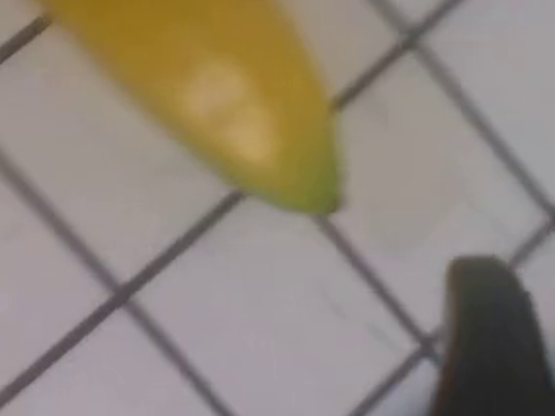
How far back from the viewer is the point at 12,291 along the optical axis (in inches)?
8.77

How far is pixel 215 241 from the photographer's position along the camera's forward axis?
23.1 cm

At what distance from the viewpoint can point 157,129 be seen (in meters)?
0.229

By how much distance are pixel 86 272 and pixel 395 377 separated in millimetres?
65

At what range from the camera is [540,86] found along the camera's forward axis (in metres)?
0.247

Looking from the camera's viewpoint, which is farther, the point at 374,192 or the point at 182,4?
the point at 374,192

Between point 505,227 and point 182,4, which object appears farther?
point 505,227

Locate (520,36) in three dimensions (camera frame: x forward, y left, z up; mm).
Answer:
(246, -51, 36)

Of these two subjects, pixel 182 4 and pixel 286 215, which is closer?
pixel 182 4

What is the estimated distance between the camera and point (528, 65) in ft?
0.809

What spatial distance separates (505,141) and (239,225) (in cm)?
5.9

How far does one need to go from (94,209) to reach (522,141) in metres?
0.089

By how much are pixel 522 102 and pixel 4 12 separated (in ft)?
0.349

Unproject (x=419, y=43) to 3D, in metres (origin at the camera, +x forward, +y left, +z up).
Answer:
(0.241, -0.029, 0.034)

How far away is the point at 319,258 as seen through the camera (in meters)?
0.236

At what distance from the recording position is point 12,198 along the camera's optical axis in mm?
222

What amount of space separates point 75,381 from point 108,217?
31mm

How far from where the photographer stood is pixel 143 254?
0.228m

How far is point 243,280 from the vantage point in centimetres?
23.2

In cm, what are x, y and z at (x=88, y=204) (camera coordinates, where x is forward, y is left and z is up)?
(22.6, 3.6, 0.1)
